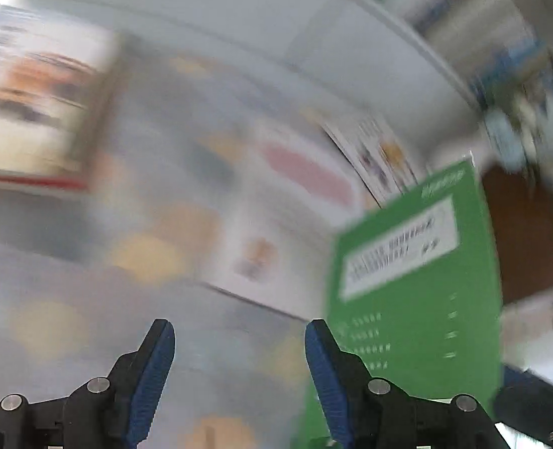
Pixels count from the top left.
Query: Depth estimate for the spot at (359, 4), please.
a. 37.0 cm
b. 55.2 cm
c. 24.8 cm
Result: a. 37.0 cm
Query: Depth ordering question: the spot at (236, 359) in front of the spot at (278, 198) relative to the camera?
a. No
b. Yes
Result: b. Yes
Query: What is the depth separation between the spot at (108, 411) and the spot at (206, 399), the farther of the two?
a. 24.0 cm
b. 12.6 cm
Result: b. 12.6 cm
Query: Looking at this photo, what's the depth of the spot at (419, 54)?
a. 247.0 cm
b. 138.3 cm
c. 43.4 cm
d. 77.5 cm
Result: c. 43.4 cm
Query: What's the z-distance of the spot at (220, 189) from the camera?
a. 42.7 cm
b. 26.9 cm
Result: b. 26.9 cm
